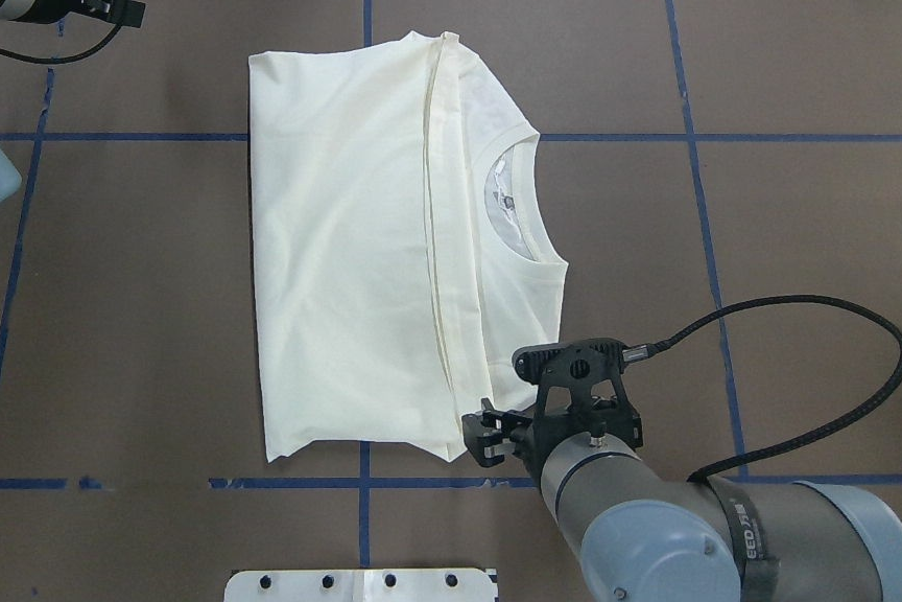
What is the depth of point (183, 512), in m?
0.742
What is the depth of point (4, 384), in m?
0.790
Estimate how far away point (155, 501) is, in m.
0.748
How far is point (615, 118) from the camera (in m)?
0.913
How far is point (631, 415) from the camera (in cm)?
63.1
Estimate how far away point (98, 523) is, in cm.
73.8
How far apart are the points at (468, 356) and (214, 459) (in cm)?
28.8
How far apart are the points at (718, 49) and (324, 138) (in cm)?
52.4
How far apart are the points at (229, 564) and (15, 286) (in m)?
0.388
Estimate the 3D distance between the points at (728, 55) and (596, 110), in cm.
19.4
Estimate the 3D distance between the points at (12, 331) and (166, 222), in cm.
20.5
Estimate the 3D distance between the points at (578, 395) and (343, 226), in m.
0.378
